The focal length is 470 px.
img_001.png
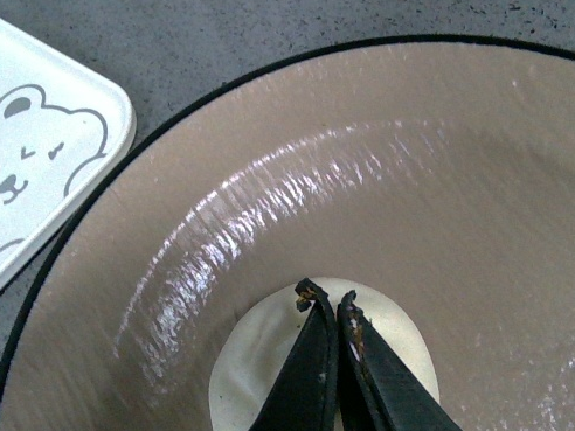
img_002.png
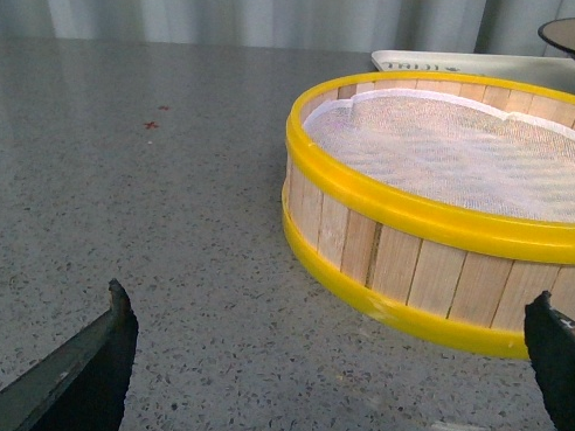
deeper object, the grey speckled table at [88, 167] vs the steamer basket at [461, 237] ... grey speckled table
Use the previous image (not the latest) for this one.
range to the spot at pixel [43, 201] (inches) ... 9.0
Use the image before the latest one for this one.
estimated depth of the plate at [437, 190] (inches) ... 6.1
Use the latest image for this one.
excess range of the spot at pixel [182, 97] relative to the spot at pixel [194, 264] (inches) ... 9.5
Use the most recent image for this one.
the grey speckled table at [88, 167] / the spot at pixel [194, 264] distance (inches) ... 5.8
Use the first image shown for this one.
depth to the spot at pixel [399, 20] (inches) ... 9.1
